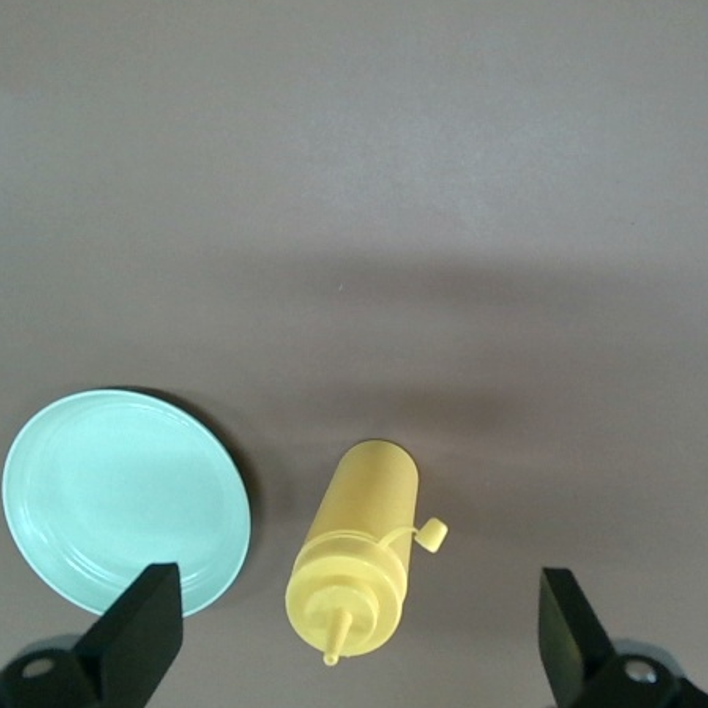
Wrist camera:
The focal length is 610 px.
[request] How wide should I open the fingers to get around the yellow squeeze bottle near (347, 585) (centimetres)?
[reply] ~6.1 centimeters
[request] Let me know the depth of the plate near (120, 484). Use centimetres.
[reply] ~48.6 centimeters
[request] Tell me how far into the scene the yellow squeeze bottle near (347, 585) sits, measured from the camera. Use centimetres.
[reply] ~30.8 centimeters
